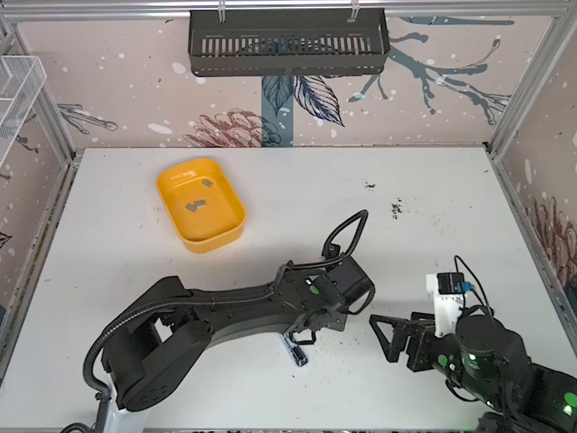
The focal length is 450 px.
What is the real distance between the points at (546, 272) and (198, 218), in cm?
82.4
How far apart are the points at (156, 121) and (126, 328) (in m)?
0.79
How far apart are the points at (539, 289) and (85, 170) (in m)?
1.13
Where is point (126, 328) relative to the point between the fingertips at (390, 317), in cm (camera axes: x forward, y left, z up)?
-23.5, 36.8, 5.5
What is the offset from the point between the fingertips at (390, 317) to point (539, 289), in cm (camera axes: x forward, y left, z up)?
23.4, -39.1, -0.7
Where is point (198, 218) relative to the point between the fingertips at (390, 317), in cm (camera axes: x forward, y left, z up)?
34.1, 36.4, 13.9
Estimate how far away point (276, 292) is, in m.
0.60
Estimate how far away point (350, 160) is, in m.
1.24
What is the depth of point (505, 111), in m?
1.18
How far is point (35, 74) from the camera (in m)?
0.90
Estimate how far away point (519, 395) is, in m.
0.53
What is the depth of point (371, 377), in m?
0.85
